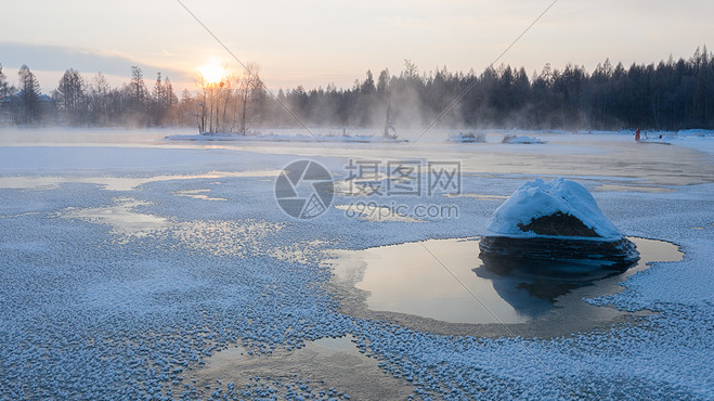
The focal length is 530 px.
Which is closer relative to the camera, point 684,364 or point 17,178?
point 684,364

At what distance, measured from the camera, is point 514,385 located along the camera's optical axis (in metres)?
3.70

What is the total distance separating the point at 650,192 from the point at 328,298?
38.3 feet

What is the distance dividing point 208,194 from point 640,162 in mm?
21162

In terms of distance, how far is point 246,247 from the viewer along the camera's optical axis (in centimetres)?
778

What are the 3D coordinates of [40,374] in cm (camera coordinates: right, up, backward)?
(-227, -125, -384)

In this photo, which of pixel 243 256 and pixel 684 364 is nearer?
pixel 684 364

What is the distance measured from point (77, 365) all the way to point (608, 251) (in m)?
6.41

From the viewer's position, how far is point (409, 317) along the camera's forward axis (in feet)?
16.7

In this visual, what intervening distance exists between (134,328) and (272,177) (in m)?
12.5

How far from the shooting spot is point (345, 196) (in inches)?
511

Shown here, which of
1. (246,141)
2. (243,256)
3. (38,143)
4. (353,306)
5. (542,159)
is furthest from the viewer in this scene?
(246,141)

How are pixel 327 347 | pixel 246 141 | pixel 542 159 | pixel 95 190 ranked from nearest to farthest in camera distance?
pixel 327 347
pixel 95 190
pixel 542 159
pixel 246 141

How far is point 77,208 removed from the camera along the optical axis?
10745 millimetres

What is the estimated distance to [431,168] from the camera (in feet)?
67.8

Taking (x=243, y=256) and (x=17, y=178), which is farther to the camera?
(x=17, y=178)

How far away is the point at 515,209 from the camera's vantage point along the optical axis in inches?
305

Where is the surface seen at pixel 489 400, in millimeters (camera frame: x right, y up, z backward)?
(881, -1329, -3504)

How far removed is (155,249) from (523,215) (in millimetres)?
5329

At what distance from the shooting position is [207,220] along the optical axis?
975 cm

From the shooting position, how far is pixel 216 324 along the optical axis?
4.86 m

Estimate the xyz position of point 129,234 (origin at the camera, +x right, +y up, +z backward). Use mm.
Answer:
(-3616, -540, -8437)

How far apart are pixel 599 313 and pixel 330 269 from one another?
3162mm
